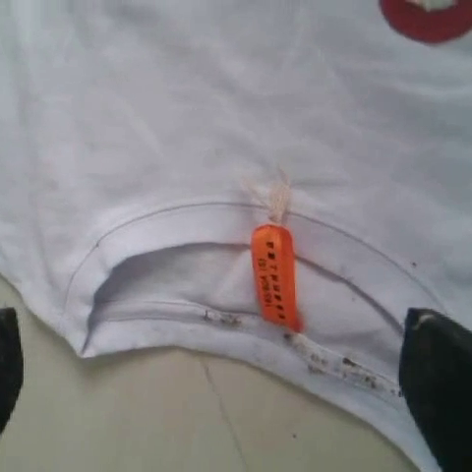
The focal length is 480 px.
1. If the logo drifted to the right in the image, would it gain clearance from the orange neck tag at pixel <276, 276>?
Yes
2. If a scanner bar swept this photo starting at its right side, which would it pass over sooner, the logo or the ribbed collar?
The logo
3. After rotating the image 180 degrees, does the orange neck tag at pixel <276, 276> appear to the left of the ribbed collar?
Yes
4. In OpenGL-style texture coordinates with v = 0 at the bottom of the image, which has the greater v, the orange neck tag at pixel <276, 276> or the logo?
The logo
